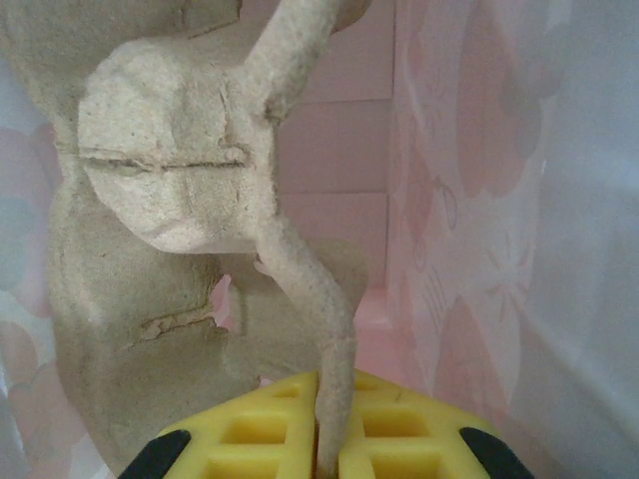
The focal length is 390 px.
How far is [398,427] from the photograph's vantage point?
0.072 meters

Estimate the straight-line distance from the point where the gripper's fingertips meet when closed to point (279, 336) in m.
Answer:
0.020

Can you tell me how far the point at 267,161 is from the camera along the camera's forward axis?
64 mm

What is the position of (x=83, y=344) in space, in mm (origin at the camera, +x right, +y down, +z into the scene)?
(-53, 23, 86)

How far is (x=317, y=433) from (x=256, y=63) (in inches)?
2.34

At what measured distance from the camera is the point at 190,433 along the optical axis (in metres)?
0.063

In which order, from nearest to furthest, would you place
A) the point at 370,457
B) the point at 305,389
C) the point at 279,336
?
the point at 370,457 → the point at 305,389 → the point at 279,336

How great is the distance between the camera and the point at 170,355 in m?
0.100

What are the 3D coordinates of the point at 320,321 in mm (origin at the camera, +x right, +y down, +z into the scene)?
(0, 13, 62)

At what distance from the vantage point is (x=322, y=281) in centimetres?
6.3

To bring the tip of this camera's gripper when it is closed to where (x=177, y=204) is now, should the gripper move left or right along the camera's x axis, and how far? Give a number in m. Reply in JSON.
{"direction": "left", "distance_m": 0.025}

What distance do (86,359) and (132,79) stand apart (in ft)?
0.207

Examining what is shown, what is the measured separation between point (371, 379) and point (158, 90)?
0.068m

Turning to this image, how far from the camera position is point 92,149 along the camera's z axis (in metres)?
0.066

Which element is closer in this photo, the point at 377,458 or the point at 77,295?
the point at 377,458

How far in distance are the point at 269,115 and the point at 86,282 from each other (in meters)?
0.055

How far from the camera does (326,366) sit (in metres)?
0.061

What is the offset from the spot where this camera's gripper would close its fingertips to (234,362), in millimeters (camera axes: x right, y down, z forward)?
(-26, 0, 17)

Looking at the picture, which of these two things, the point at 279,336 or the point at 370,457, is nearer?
the point at 370,457

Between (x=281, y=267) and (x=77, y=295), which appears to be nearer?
(x=281, y=267)

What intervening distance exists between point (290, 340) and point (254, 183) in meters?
0.054

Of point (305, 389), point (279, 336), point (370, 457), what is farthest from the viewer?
point (279, 336)

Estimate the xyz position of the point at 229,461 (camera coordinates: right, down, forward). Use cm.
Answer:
(-1.4, 3.3, 5.8)

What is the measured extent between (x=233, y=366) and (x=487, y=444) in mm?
73

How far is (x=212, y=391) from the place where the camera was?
10.8 cm

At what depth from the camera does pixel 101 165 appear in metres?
0.066
